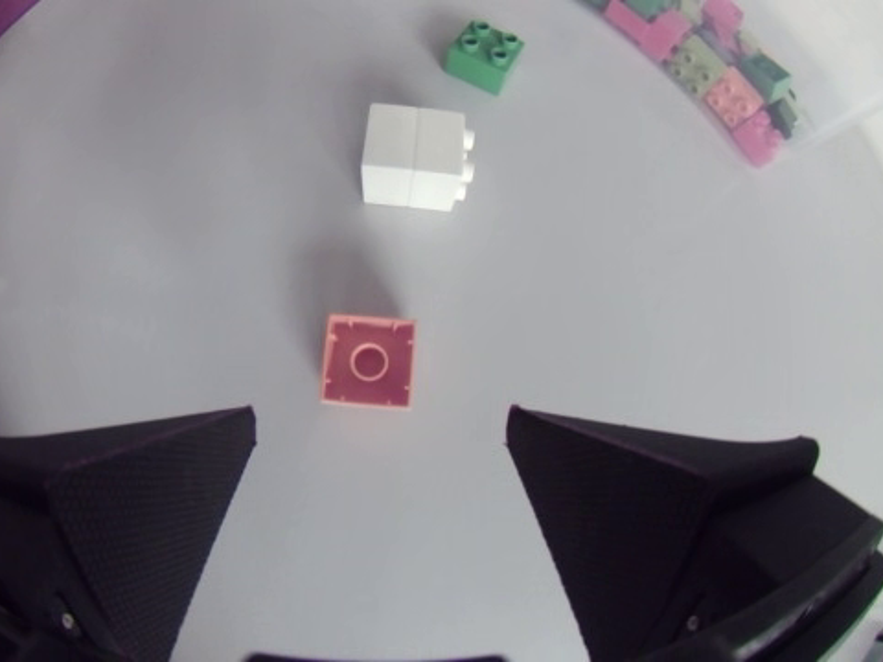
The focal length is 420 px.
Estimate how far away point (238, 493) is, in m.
0.155
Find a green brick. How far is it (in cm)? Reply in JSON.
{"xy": [484, 52], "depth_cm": 17.7}
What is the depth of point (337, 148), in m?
0.186
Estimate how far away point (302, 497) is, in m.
0.155
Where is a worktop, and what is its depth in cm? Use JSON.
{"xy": [734, 331], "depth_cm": 16.9}
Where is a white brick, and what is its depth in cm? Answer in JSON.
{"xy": [416, 157], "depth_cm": 15.0}
